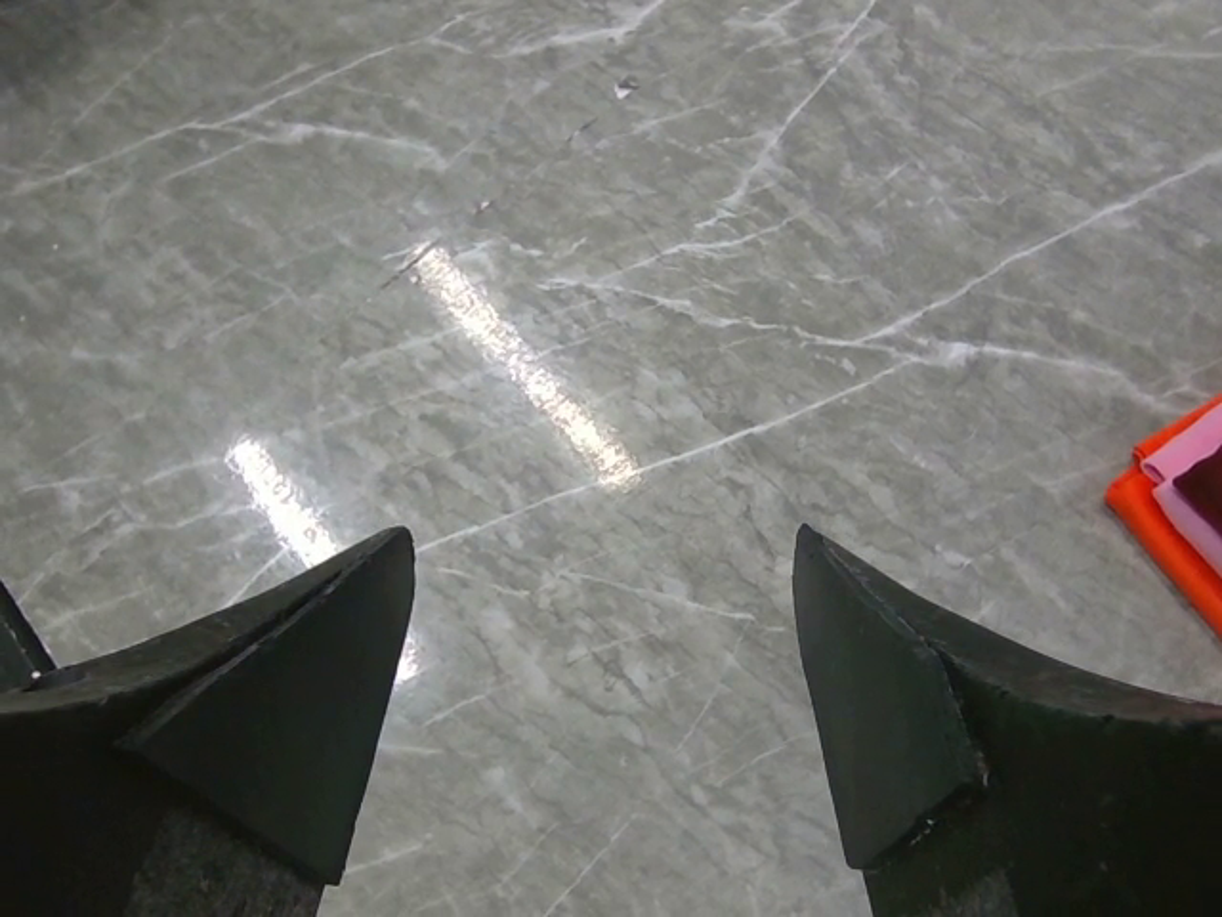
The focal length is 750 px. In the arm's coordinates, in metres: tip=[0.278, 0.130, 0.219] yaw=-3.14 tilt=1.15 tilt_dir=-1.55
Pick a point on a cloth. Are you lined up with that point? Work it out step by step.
Cloth: at (1131, 495)
Spot straight below the gripper: (639, 613)
Error right in the image ≈ 0.225 m
Error up in the image ≈ 0.052 m
Image right, in the arm's axes = (cos(yaw), sin(yaw)) = (cos(-3.14), sin(-3.14)) = (-1.000, -0.002)
Image up, in the arm's axes = (-sin(yaw), cos(yaw)) = (0.002, -1.000)
Move = error right × image right + error up × image up = 0.225 × (-1.000, -0.002) + 0.052 × (0.002, -1.000) = (-0.225, -0.052) m
Goal = tip + move = (0.278, 0.130) + (-0.225, -0.052) = (0.053, 0.078) m
Distance to move = √((-0.225)² + (-0.052)²) = 0.231 m
Lined up (within 0.02 m)? 0.231 ≥ 0.02, so no
